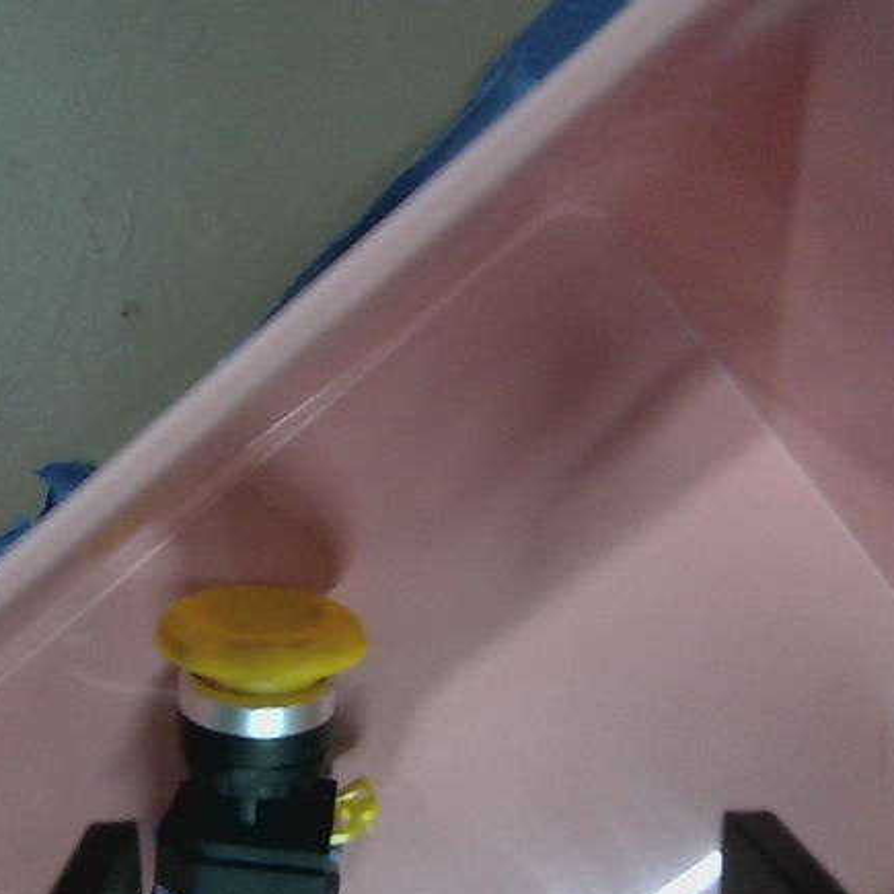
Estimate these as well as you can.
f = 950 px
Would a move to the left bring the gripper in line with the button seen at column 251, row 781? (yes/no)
yes

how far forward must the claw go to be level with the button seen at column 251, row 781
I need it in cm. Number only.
0.9

